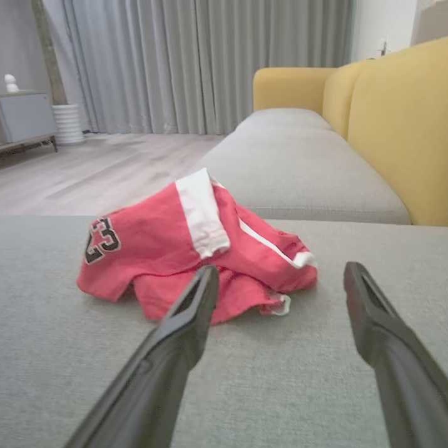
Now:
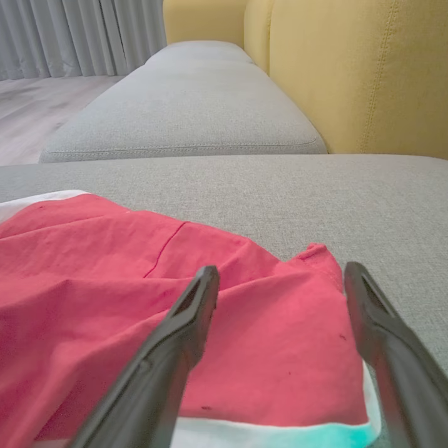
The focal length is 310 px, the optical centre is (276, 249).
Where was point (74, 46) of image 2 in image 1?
[175, 109]
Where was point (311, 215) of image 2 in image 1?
[414, 291]
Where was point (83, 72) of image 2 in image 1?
[179, 130]
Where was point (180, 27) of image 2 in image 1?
[266, 95]
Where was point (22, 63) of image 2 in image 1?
[132, 120]
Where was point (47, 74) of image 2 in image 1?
[150, 131]
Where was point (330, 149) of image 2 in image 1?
[413, 218]
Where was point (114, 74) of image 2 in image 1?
[205, 133]
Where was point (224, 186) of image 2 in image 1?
[327, 254]
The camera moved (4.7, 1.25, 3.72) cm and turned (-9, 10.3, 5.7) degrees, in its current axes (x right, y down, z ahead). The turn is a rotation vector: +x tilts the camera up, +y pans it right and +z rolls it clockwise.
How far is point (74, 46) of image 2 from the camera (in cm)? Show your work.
In image 1: (175, 109)
Lens distortion: too large to triangulate
Depth by eye ≈ 288.5 cm
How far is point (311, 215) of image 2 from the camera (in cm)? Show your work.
In image 1: (414, 291)
Lens distortion: small
With the camera's turn undone = (414, 291) rotated by (9, -10.3, -5.7) degrees = (352, 231)
Disparity in x = 352 - 311 = 41 px
Pixels from centre = 352 - 276 = 76 px
Depth = (focal length · move right - pixels from centre · move ahead) / disparity = (310 · 4.7 - 76 · 3.72) / 41 = (1457 - 282.72) / 41 = 1174.28 / 41 = 28.6 cm
